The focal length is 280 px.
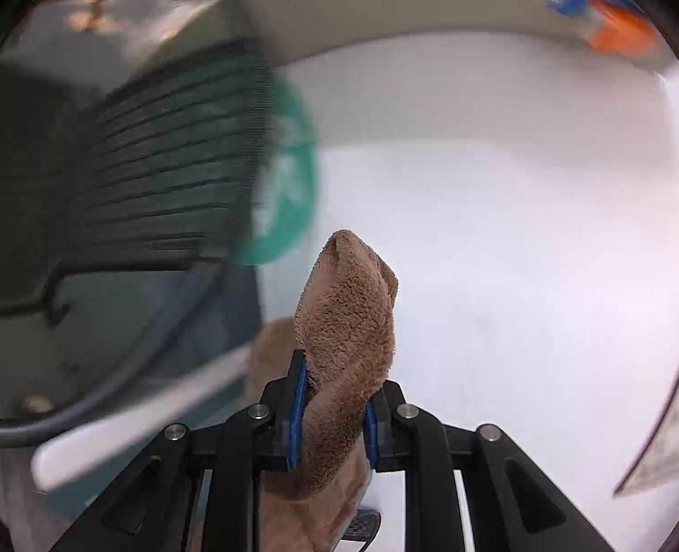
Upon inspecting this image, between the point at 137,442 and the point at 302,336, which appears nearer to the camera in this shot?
the point at 302,336

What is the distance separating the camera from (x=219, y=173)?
9.72 inches

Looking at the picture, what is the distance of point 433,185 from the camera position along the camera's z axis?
2.188ft

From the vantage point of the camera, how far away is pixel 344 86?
68.5cm

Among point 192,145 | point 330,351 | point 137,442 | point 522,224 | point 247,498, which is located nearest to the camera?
point 247,498

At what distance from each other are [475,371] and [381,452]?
77.3cm

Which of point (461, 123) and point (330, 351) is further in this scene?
point (461, 123)

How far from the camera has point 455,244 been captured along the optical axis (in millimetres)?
676

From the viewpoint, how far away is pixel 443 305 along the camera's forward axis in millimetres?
714

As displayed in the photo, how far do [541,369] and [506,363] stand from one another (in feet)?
0.39

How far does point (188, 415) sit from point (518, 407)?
0.86 metres

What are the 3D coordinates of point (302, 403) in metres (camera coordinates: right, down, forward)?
(-0.013, 0.044, 0.089)

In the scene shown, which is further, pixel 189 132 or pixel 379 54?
pixel 379 54

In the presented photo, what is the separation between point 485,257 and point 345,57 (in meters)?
0.72

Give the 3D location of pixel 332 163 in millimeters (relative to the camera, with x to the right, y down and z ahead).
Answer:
(-20, -324, 752)

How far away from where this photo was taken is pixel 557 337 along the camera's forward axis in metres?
0.58

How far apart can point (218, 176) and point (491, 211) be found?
25.07 inches

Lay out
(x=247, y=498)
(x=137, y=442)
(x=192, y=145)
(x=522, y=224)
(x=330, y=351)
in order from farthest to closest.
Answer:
(x=522, y=224) > (x=192, y=145) > (x=137, y=442) > (x=330, y=351) > (x=247, y=498)

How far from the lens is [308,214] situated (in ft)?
2.37

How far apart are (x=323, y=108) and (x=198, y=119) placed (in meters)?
0.58

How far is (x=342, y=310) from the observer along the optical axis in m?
0.10

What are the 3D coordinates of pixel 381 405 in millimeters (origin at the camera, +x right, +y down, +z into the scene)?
(14, 42, 83)

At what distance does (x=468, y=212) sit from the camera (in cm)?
64.7
